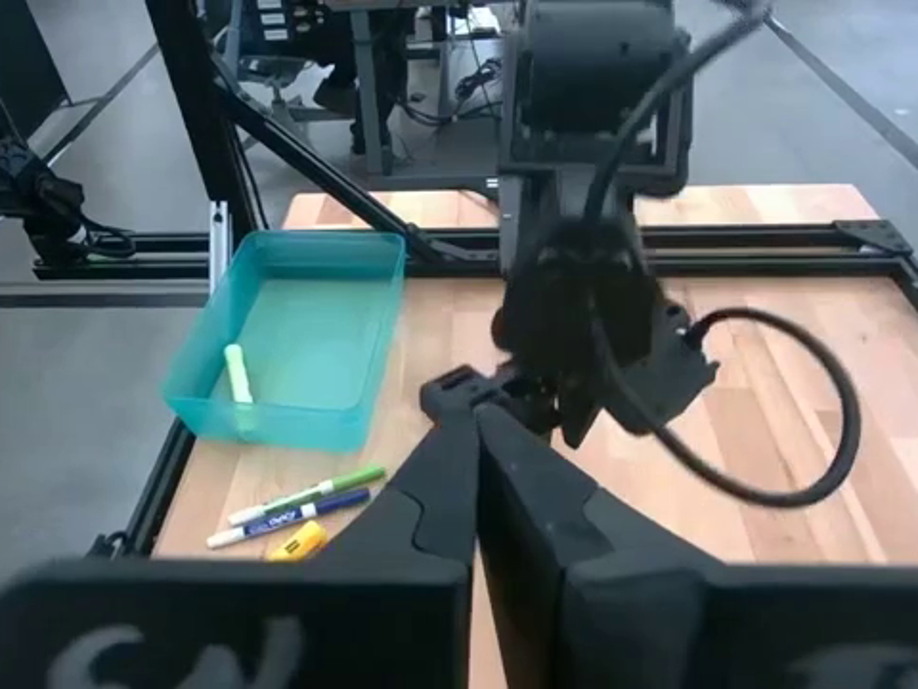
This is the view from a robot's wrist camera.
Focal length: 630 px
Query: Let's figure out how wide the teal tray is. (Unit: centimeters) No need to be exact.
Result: 20 cm, roughly.
